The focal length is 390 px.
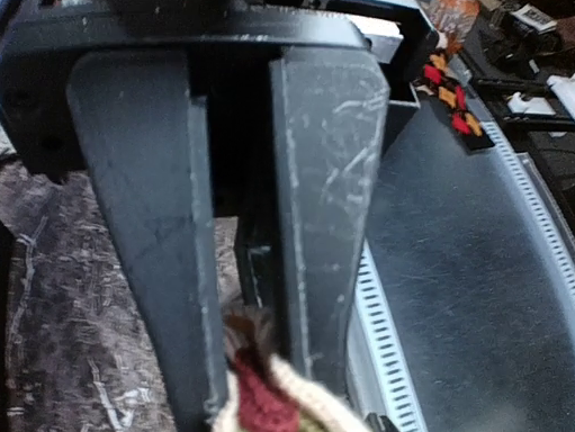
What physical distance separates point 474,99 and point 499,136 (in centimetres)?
10.4

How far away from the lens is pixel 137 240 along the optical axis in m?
0.051

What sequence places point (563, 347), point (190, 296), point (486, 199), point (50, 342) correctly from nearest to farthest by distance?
point (190, 296), point (50, 342), point (563, 347), point (486, 199)

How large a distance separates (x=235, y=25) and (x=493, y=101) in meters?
0.831

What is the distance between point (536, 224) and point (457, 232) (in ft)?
0.575

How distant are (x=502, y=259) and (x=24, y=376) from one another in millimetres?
676

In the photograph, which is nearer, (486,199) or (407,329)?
(407,329)

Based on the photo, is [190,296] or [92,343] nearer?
[190,296]

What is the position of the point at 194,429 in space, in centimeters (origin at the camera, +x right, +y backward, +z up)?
(-1.4, -5.2, -3.3)

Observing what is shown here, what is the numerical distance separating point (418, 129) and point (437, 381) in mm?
418

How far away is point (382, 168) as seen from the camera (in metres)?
0.583

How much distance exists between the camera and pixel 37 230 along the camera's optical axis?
46.8cm

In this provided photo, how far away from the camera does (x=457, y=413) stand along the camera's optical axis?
39.8cm

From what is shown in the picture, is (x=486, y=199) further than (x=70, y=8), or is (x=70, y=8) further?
(x=486, y=199)

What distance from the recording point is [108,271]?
17.78 inches

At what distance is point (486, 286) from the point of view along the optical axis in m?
0.494

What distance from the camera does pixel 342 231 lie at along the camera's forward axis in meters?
0.057

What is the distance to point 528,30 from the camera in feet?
7.685

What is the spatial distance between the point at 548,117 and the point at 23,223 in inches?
39.73

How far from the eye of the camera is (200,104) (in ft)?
0.179

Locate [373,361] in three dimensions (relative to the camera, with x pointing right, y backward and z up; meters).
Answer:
(0.102, -0.427, -0.171)

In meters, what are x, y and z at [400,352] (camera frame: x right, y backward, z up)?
(0.137, -0.435, -0.165)

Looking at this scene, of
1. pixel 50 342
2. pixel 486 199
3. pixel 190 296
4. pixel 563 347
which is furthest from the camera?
pixel 486 199
